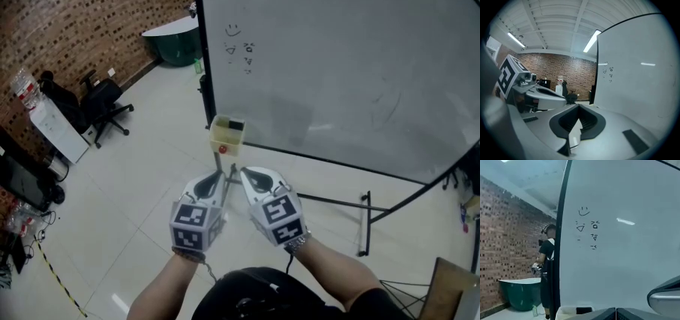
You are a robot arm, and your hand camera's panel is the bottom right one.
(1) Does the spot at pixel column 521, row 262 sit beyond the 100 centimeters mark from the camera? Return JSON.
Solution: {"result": true}
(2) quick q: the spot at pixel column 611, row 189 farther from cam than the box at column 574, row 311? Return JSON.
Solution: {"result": true}
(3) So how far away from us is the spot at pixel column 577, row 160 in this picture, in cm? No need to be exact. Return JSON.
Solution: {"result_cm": 45}
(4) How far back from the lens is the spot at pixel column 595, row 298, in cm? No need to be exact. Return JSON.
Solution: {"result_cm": 36}
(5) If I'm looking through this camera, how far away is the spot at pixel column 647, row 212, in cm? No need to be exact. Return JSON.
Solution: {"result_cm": 40}
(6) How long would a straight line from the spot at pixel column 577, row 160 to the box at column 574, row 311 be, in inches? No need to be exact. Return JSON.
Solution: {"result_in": 24}
